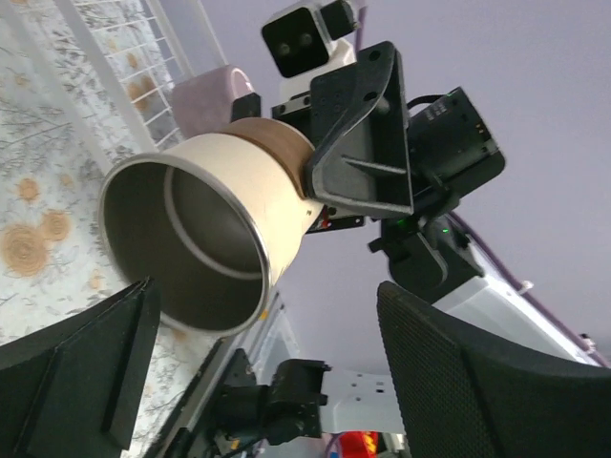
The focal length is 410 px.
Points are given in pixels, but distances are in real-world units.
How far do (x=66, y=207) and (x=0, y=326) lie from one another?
5.05 inches

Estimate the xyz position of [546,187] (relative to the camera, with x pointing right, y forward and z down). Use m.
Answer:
(0.382, 0.684, -0.066)

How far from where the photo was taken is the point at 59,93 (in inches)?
15.84

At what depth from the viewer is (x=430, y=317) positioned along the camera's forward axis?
0.11 metres

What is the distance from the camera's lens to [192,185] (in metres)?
0.18

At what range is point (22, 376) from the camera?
2.55 inches

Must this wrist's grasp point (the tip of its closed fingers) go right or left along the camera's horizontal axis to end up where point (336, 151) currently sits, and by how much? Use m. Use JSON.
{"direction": "right", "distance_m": 0.029}

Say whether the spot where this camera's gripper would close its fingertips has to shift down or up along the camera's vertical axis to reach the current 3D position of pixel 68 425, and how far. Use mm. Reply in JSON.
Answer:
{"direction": "down", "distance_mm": 20}

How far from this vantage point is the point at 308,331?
859mm

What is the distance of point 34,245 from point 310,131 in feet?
0.85

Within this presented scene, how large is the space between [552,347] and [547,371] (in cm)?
36.7

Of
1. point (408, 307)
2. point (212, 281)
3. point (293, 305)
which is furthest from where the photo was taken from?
point (293, 305)

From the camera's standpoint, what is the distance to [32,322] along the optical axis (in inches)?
12.52

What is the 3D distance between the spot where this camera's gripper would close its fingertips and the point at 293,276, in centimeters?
66.9

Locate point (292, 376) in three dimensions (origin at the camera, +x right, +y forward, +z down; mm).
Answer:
(-17, 497, 180)

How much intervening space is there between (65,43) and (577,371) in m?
0.52

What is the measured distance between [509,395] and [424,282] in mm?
287

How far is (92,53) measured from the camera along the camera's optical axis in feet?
1.03

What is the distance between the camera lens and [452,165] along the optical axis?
0.30 meters

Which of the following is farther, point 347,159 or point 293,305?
point 293,305

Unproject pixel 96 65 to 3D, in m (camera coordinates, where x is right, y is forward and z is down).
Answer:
(-0.169, 0.318, -0.132)

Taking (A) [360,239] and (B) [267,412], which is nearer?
(B) [267,412]

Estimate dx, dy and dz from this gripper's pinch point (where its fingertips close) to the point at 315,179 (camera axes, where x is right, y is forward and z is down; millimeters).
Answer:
(19, 27, -41)

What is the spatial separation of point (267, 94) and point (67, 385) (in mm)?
664

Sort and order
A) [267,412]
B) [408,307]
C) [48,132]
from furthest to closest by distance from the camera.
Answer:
[267,412]
[48,132]
[408,307]

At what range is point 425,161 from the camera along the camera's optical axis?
1.011 feet

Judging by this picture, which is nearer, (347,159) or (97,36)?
(347,159)
